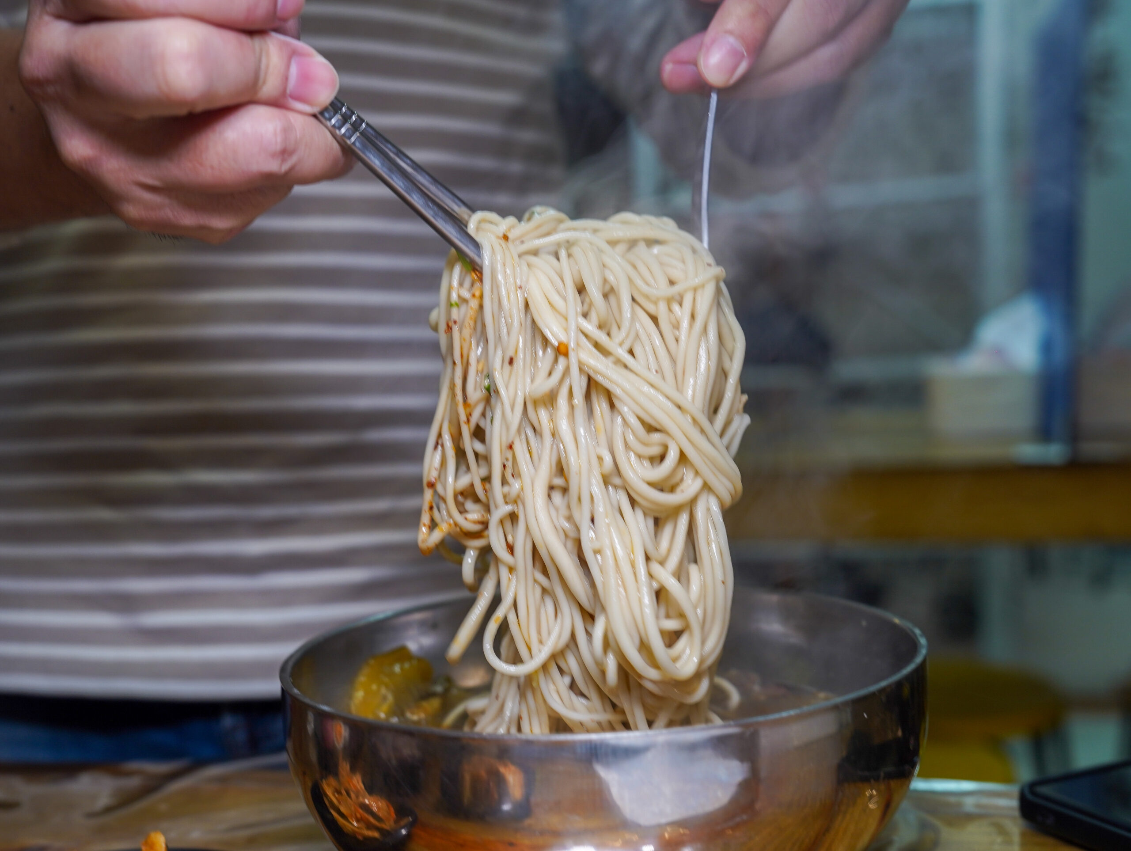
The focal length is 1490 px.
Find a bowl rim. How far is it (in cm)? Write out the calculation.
Location: (601, 735)
Endpoints: (289, 694), (922, 662)
Span in the image = sqrt((922 - 289)^2 + (694 - 662)^2) = 634 px
Physical span: about 18.5 cm
Depth = focal length * physical span / span in the image = 1490 * 18.5 / 634 = 43.5 cm
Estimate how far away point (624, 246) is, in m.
0.555
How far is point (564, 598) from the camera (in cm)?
51.5
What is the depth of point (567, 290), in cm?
51.6
